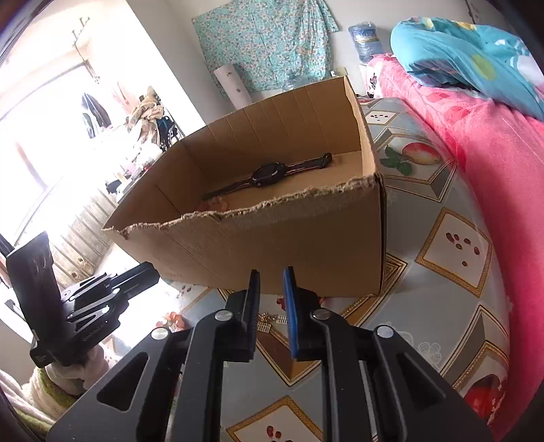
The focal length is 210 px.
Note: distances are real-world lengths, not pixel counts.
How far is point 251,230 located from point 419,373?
0.100 metres

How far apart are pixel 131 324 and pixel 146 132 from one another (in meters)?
2.049

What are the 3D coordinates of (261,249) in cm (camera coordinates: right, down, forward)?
(-0.4, 1.4, 12.1)

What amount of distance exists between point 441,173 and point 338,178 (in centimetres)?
13.1

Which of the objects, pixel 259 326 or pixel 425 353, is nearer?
pixel 425 353

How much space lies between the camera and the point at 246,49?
1.495m

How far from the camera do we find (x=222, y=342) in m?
0.067

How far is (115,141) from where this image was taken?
2.015 metres

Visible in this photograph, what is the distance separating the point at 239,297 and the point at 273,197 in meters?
0.200

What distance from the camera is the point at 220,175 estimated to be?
379 millimetres

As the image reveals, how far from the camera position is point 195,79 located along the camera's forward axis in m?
1.526

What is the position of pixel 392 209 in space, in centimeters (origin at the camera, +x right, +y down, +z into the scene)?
(12.2, -1.5, 18.2)

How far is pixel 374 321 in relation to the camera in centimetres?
12.9

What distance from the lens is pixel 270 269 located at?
0.137 meters

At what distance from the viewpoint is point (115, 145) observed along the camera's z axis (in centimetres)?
202.4

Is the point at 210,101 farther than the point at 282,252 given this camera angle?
Yes

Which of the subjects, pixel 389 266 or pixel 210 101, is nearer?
pixel 389 266
